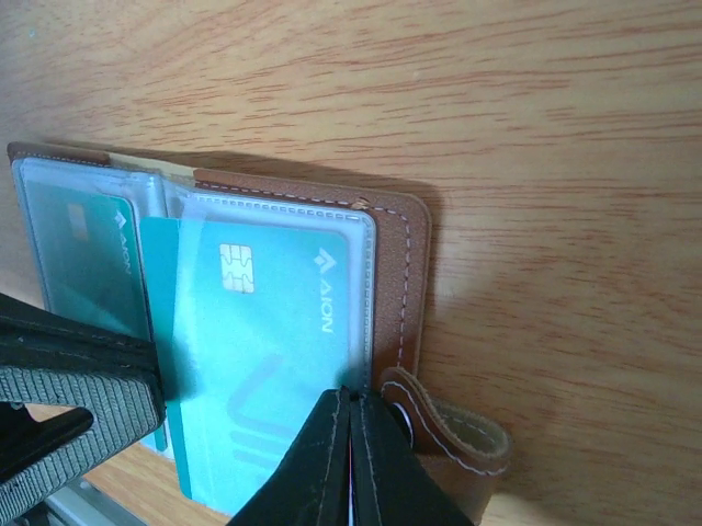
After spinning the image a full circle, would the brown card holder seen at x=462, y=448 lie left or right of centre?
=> right
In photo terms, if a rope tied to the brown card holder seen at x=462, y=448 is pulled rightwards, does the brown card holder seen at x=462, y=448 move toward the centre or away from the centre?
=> away from the centre
